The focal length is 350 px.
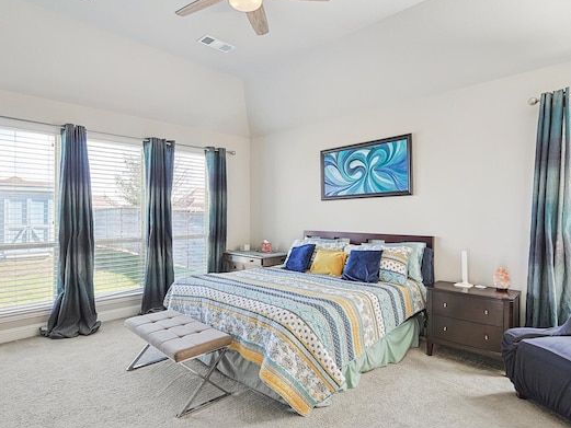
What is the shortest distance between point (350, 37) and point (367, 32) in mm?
203

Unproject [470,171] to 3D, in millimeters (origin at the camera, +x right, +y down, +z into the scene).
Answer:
(1891, -439, 3690)

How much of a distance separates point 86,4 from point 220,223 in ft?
10.6

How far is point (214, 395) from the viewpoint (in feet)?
8.72

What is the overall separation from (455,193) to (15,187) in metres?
4.71

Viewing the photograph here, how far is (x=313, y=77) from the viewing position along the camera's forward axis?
4398mm

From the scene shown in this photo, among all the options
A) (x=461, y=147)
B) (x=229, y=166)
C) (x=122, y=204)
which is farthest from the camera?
(x=229, y=166)

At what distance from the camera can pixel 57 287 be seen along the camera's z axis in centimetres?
396

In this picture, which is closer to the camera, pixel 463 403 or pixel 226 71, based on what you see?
pixel 463 403

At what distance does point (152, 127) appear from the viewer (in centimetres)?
482

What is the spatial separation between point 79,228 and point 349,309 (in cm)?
318

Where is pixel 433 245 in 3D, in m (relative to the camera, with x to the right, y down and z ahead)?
(1.61, 0.35, 3.93)

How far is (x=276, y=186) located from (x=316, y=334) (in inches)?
134

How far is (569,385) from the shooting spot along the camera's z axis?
2.23m

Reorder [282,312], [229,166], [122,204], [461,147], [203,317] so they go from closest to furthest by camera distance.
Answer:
[282,312], [203,317], [461,147], [122,204], [229,166]

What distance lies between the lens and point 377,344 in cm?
315

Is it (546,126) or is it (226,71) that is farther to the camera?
(226,71)

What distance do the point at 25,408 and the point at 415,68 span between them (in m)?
4.51

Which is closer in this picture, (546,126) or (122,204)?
(546,126)

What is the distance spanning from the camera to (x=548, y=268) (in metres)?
3.09

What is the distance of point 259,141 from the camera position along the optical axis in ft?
19.4

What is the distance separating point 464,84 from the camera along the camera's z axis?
369cm

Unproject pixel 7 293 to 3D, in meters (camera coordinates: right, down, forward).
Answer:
(-2.98, 0.86, 3.68)
